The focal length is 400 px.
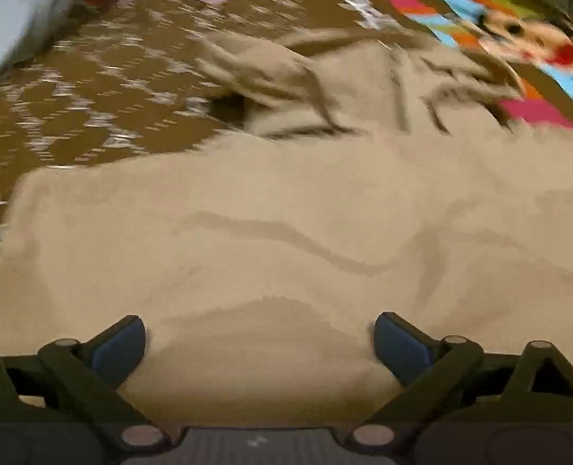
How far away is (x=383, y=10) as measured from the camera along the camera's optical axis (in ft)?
2.281

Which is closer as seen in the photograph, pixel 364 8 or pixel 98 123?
pixel 98 123

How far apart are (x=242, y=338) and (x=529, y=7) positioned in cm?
97.2

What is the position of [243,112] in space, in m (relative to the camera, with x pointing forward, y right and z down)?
(0.373, -0.042, -0.118)

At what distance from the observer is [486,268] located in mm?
204

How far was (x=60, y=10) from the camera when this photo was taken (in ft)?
1.956

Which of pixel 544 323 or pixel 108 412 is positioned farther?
pixel 544 323

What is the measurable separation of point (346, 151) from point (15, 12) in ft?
2.138

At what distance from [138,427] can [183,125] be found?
0.341 meters

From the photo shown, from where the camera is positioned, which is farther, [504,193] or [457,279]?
[504,193]

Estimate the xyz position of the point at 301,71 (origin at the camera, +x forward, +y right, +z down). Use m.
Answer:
(0.290, 0.013, -0.126)

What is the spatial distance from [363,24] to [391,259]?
1.841 feet

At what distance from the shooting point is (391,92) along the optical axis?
11.82 inches

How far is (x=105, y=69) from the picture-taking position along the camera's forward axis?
0.490m

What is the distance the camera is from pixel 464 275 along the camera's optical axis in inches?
7.96

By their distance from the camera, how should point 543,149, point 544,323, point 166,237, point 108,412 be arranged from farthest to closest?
point 543,149 > point 166,237 > point 544,323 > point 108,412

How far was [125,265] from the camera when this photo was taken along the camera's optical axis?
20.5cm

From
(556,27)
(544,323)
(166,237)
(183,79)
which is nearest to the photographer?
(544,323)

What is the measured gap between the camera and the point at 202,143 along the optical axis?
331mm

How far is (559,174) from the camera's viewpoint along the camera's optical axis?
0.273 metres

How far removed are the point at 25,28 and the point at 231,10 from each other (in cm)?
40.2

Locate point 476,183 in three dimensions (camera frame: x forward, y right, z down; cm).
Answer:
(26.6, 14.2, -3.5)

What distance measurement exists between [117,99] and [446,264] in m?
0.399
